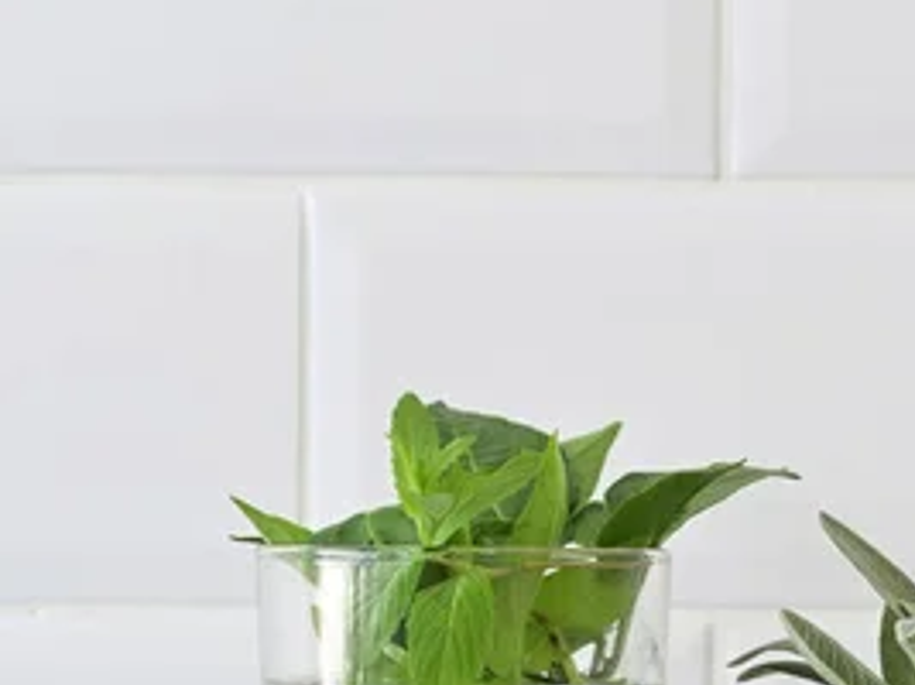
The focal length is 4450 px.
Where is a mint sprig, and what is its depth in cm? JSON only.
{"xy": [481, 649], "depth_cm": 86.1}
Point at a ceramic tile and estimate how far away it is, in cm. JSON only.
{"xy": [765, 357], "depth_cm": 108.8}
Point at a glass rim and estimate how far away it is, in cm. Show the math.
Location: (474, 553)
Endpoints: (248, 542), (669, 556)
Apparent size = √((669 − 248)² + (556 − 542)²) = 421 px
Physical size ≈ 8.4 cm
Distance from the camera = focal length × physical size / apparent size = 4450 × 8.4 / 421 = 88.8 cm
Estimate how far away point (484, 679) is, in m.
0.872
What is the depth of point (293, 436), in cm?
109.6
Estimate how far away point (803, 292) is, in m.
1.088
